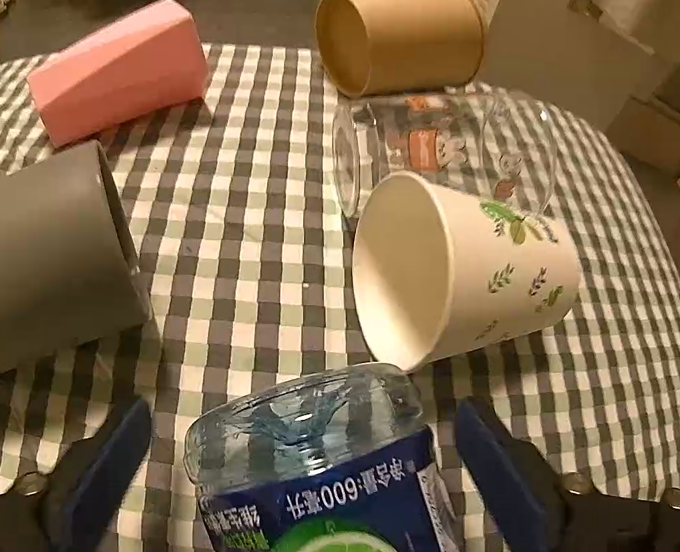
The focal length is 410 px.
### Please report the distance between the lens and the white leaf-print paper cup at (465, 264). A rough figure will do.
12 cm

### Which is the closer of the two, the pink cup at (118, 71) or the blue lime label at (332, 531)?
The blue lime label

### Depth to the grey cup at (5, 264), please. A rough figure will do.
9 cm

### So how far away from us is the grey-and-white checked cloth at (238, 204) in this picture? A rough figure will do.
19 cm

### What's the 3D distance the blue lime label at (332, 531) to the grey-and-white checked cloth at (238, 204)? A rough figure will do.
16 cm

### How far is the pink cup at (118, 71) located from pixel (100, 406)? A rough figure will do.
17 cm

### What's the range from the camera to pixel (372, 130)? A rough figure will do.
16 cm

### Is the brown paper cup at (399, 37) more than 30 cm from where the picture was taken?
Nope

